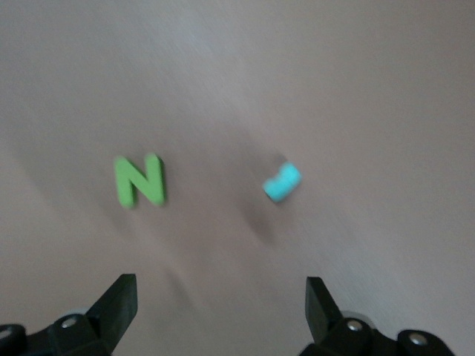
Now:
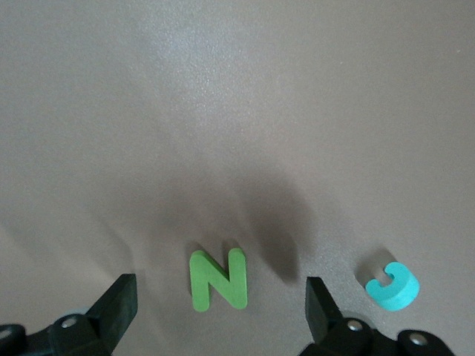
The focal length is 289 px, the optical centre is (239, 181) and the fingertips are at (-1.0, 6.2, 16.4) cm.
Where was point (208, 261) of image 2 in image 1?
[129, 163]
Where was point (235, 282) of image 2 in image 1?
[152, 181]
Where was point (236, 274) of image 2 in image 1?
[152, 174]
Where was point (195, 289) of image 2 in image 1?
[119, 186]
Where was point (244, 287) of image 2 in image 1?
[160, 185]
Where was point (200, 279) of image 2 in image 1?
[122, 177]
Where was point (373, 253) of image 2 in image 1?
[271, 158]
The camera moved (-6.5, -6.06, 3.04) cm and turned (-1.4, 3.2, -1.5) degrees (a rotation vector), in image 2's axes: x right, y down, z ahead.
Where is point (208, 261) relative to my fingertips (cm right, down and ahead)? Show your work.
Same point in image 1: (129, 163)
Lens distortion: small
Corrected for the turn = (129, 163) rotated by (1.4, -3.2, 1.5) degrees = (110, 152)
Parallax in y = 152 - 261 = -109 px
Pixels from centre = 152 - 181 = -29 px
Depth = (focal length × move down - pixels from centre × move ahead) / parallax = (289 × (-6.06) - (-29) × 3.04) / (-109) = (-1751.34 - (-88.16)) / (-109) = -1663.18 / (-109) = 15.3 cm
Right of the camera = (x - centre x) × depth / focal length = (208 - 239) × 15.3 / 289 = -1.6 cm
Down from the camera = (y - centre y) × depth / focal length = (261 - 181) × 15.3 / 289 = 4.2 cm
Offset = (right, down, depth) - fingertips = (-1.6, 4.2, 15.3) - (-1.0, 6.2, 16.4) = (-0.6, -2.0, -1.1) cm
Would closing now pinch that exact spot? no
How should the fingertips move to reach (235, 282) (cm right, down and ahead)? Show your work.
Same point in image 1: (152, 181)
Lens distortion: small
Corrected for the turn = (152, 181) rotated by (1.4, -3.2, 1.5) degrees = (134, 171)
Parallax in y = 171 - 282 = -111 px
Pixels from centre = 171 - 181 = -10 px
Depth = (focal length × move down - pixels from centre × move ahead) / parallax = (289 × (-6.06) - (-10) × 3.04) / (-111) = (-1751.34 - (-30.4)) / (-111) = -1720.94 / (-111) = 15.5 cm
Right of the camera = (x - centre x) × depth / focal length = (235 - 239) × 15.5 / 289 = -0.2 cm
Down from the camera = (y - centre y) × depth / focal length = (282 - 181) × 15.5 / 289 = 5.4 cm
Offset = (right, down, depth) - fingertips = (-0.2, 5.4, 15.5) - (-1.0, 6.2, 16.4) = (0.8, -0.8, -0.9) cm
Would closing now pinch that exact spot? yes
